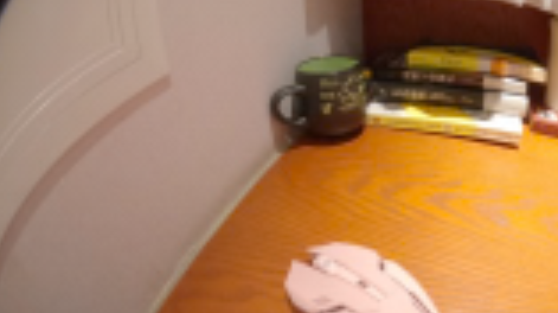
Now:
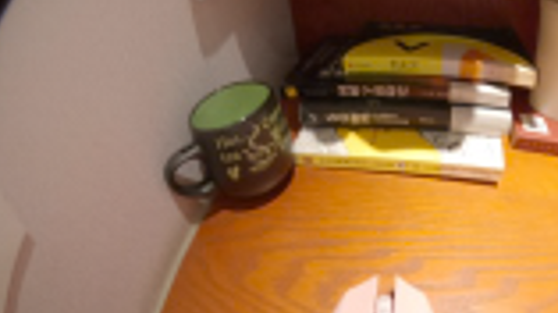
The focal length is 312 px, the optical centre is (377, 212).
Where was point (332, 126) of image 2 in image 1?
[396, 100]
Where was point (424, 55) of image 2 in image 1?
[465, 56]
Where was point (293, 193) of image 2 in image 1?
[363, 140]
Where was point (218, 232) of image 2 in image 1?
[299, 158]
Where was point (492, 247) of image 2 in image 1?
[514, 180]
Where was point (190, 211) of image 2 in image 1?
[278, 141]
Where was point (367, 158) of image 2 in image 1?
[422, 120]
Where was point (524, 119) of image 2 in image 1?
[539, 110]
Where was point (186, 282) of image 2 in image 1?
[267, 186]
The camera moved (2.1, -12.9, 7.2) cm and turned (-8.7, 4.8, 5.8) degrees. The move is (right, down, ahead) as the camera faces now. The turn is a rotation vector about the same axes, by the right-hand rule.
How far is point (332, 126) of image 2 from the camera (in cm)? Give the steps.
Match in image 1: (396, 100)
Lens distortion: too large to triangulate
Depth by eye ≈ 31.9 cm
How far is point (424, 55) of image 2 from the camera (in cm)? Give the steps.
Match in image 1: (465, 56)
Lens distortion: too large to triangulate
Depth by eye ≈ 29.2 cm
